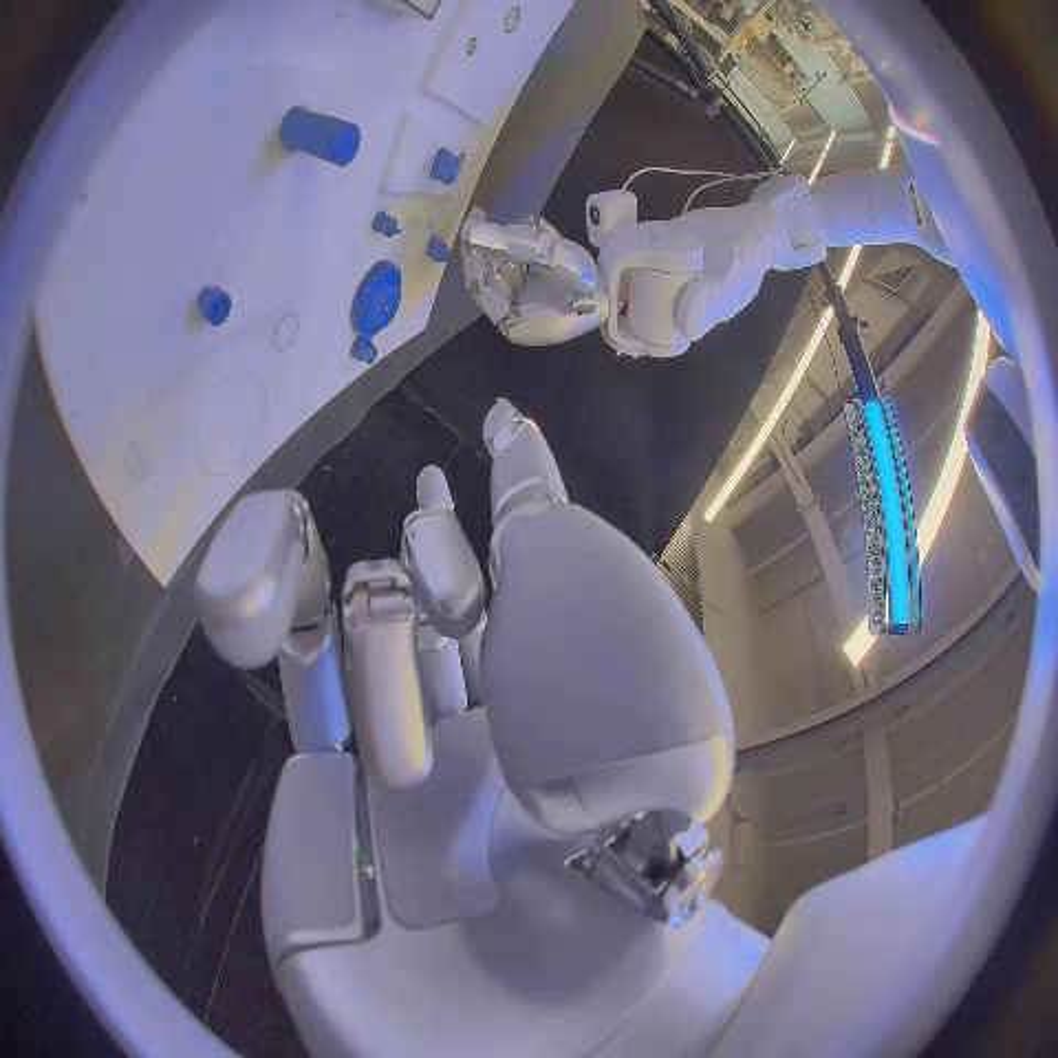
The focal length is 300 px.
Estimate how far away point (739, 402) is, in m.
1.04
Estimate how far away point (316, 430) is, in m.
0.26
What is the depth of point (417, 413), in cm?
89.3
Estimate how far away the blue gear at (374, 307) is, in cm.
22.3
